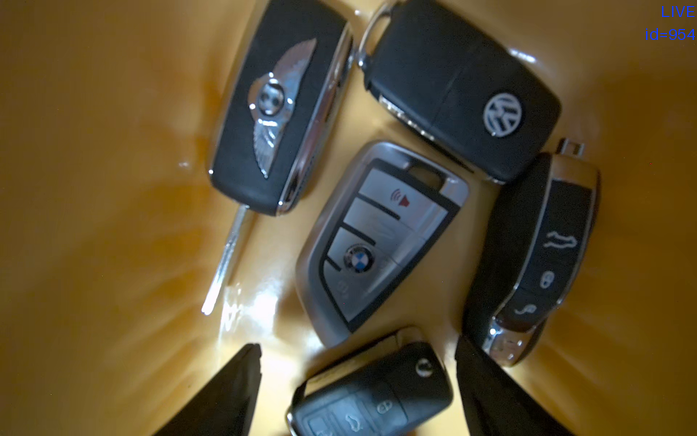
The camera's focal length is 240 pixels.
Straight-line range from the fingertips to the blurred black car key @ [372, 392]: 0.014 m.
